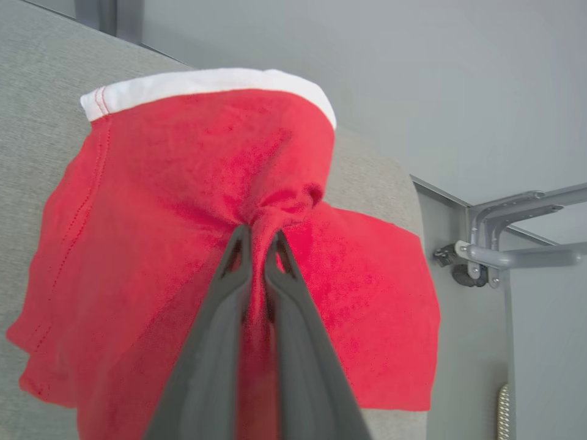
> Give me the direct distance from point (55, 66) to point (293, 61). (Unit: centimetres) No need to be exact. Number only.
40
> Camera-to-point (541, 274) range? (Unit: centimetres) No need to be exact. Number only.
79
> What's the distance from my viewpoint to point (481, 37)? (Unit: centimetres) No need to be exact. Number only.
45
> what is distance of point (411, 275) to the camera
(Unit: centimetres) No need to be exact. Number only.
28
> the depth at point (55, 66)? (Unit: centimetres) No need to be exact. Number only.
20
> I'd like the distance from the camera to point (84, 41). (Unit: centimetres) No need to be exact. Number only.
22
